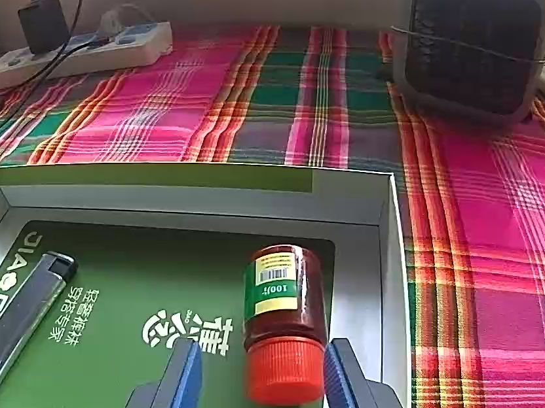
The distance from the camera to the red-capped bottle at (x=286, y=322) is 5.4 in.
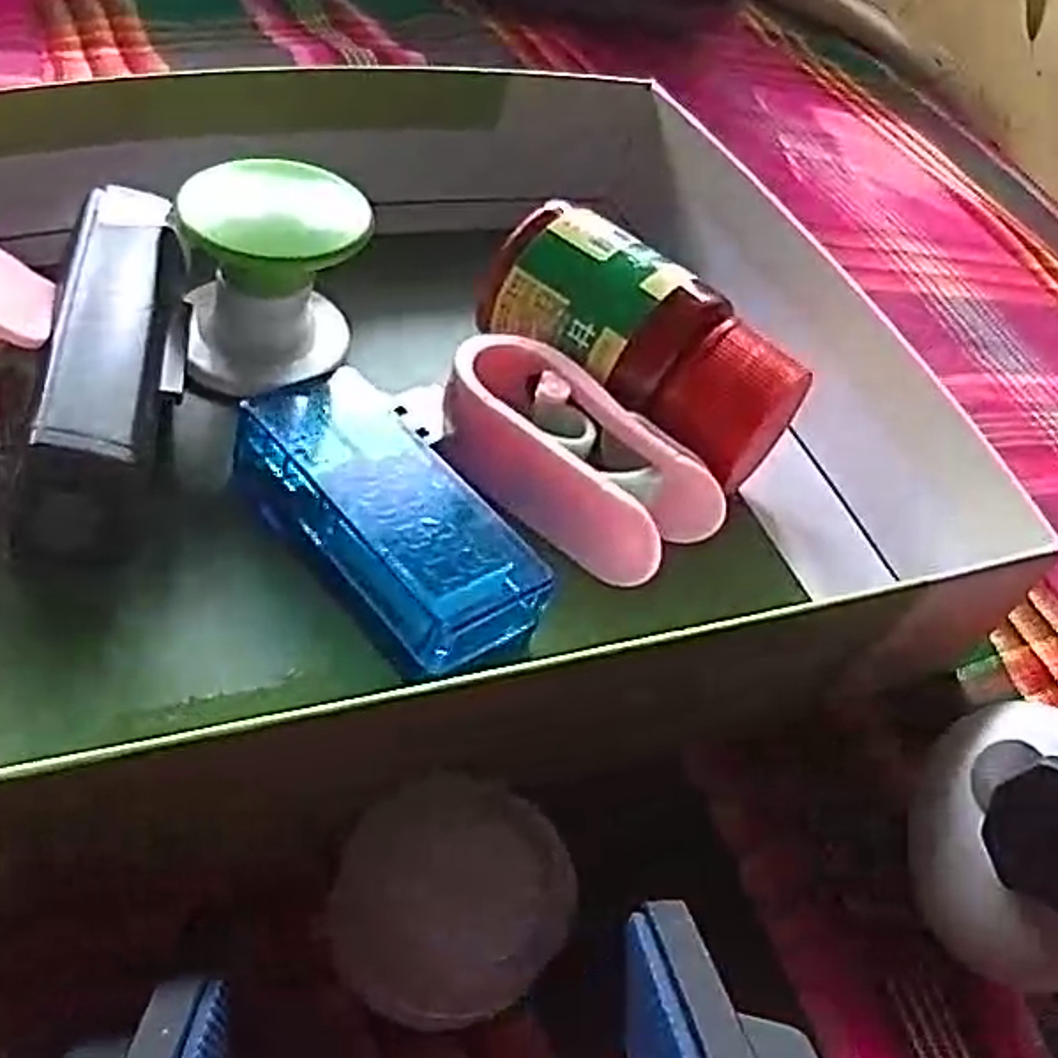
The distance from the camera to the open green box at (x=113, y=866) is 4.7 in.
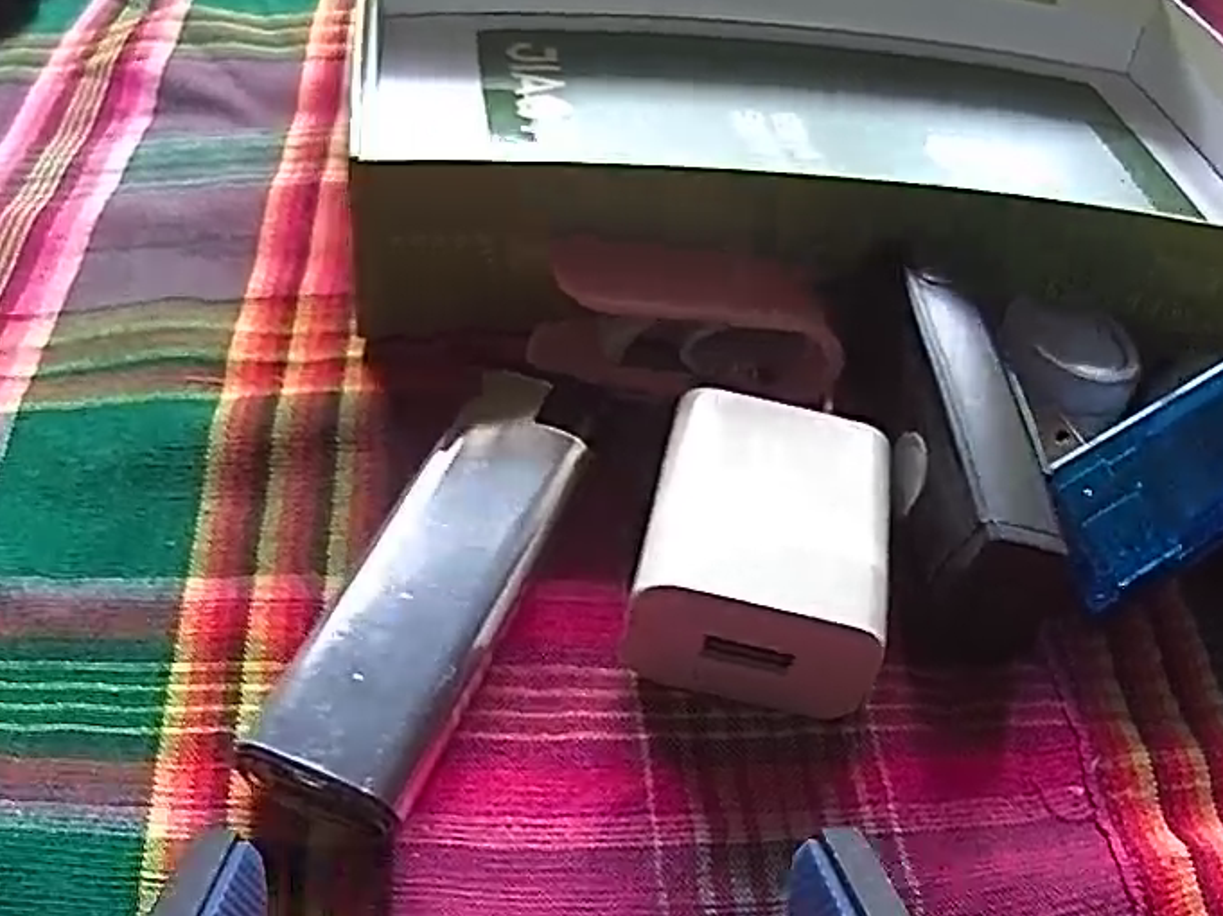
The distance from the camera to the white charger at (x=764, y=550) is 5.5 in.
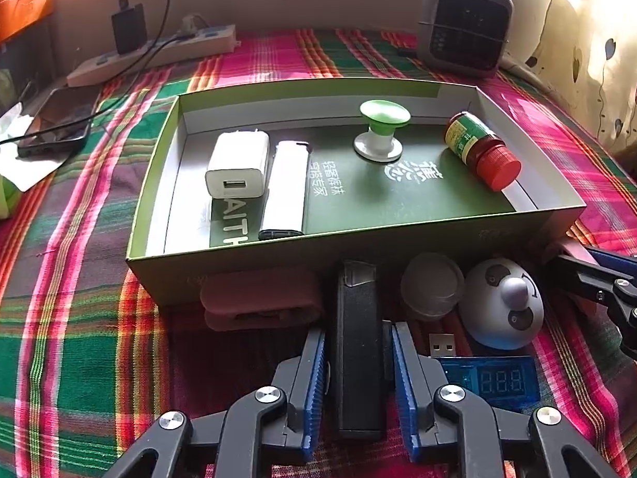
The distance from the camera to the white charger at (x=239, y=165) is 6.2 in.
